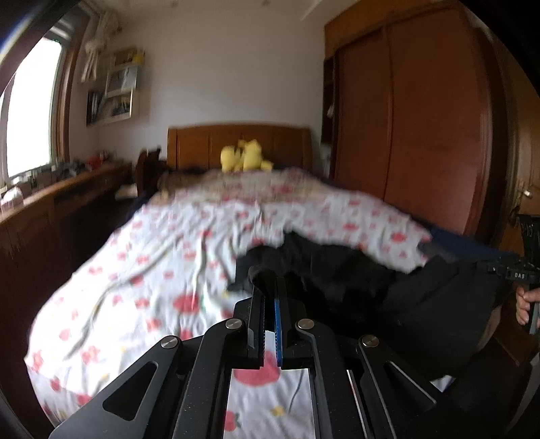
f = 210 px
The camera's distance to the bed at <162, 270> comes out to 21 in.
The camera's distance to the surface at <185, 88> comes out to 63 in.
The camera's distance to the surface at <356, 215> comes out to 42 in.
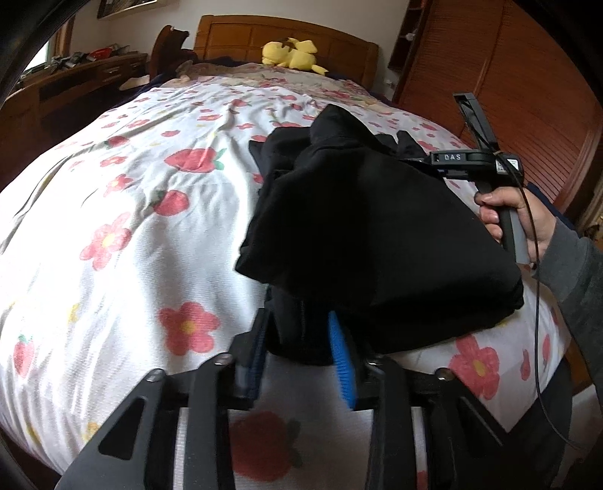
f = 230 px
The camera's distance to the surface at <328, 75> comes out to 56 in.
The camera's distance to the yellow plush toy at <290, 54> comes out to 50 in.
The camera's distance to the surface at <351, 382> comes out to 3 in.
